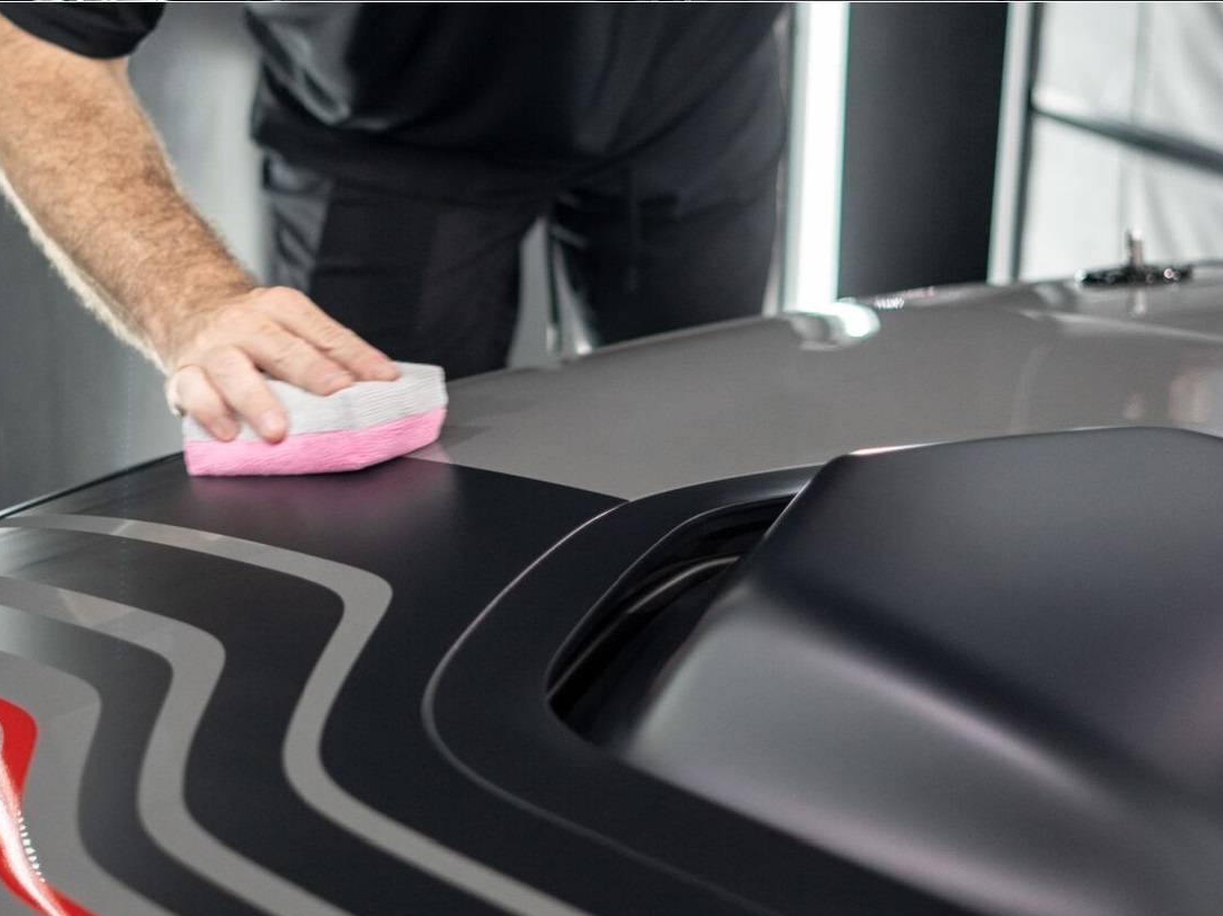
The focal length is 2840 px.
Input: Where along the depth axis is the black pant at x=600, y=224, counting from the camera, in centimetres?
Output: ~231.0 centimetres.
